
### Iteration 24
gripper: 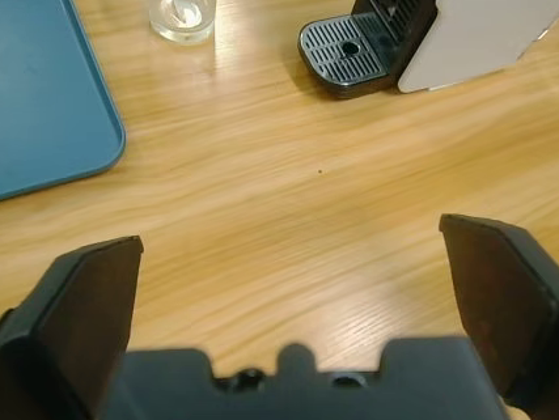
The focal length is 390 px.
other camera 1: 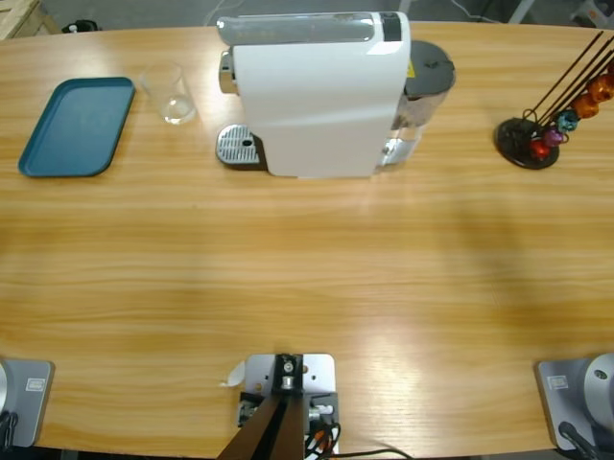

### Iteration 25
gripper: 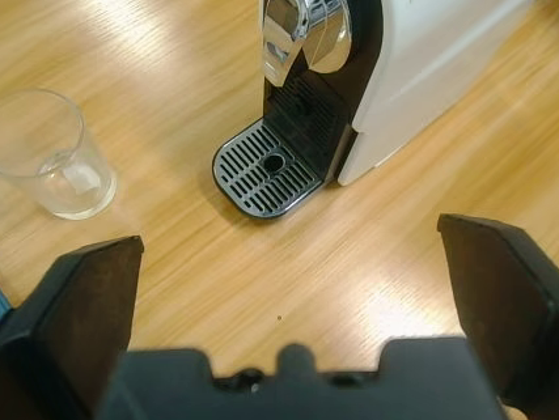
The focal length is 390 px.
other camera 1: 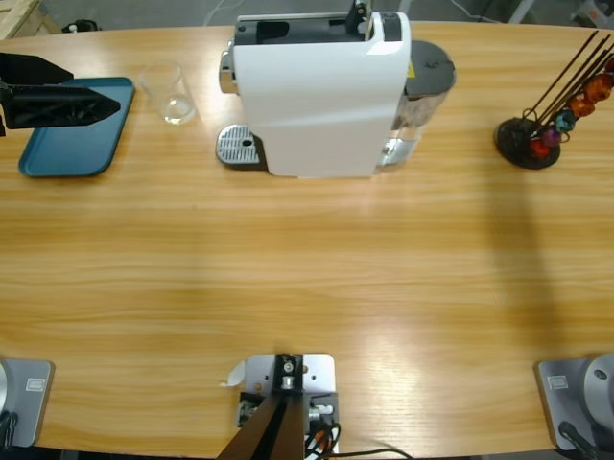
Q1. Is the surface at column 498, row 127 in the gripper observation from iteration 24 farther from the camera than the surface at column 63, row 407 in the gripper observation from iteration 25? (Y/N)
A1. Y

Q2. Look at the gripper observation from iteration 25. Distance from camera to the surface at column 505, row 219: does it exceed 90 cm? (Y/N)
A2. N

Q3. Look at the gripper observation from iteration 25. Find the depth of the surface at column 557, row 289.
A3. roughly 7.4 cm

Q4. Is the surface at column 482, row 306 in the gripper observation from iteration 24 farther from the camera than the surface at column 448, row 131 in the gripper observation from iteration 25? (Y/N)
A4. N

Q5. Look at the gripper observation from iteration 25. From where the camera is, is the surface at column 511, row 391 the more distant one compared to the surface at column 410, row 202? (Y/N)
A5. N

